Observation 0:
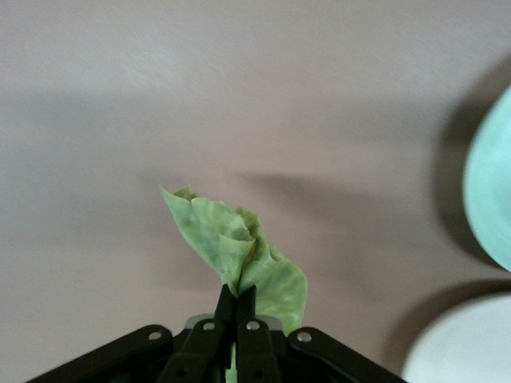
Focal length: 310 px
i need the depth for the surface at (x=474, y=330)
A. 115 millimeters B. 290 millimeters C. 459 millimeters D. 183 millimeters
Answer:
B
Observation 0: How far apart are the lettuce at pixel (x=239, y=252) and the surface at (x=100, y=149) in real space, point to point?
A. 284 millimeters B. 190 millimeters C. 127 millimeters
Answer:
B
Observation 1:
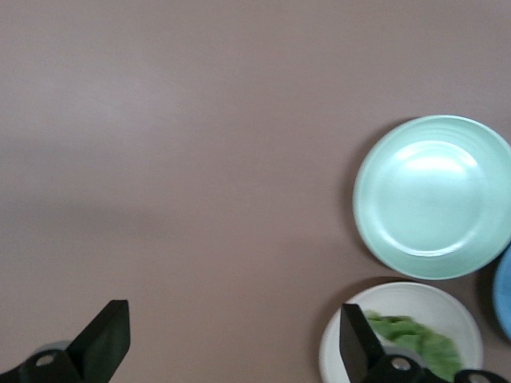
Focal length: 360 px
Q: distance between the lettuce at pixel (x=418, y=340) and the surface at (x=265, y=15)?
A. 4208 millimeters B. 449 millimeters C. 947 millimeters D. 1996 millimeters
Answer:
B
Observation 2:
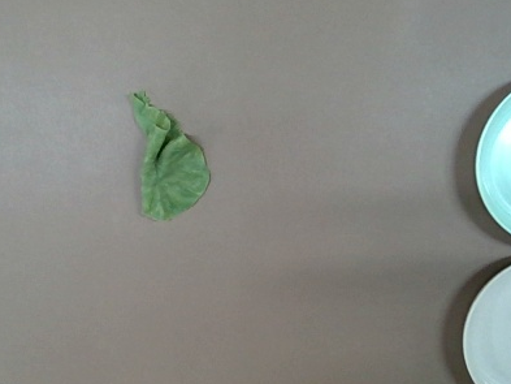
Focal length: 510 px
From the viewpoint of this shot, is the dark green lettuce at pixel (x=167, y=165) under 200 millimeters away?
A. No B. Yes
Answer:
A
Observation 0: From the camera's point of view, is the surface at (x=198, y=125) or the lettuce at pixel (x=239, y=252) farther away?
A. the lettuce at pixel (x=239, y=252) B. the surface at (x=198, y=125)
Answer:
B
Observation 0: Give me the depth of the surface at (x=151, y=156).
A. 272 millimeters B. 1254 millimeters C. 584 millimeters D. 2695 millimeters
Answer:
A
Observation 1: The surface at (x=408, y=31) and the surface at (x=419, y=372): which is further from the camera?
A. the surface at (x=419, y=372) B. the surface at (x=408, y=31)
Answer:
B
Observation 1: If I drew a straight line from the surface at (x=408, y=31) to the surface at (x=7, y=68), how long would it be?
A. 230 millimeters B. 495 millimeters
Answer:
B
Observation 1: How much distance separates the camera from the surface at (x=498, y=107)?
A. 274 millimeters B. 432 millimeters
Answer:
B
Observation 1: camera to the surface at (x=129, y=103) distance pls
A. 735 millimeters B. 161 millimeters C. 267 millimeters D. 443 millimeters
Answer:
D
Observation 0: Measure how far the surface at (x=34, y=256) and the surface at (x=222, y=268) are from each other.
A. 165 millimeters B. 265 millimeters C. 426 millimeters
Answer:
B
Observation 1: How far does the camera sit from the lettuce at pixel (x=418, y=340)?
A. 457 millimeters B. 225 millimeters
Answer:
A
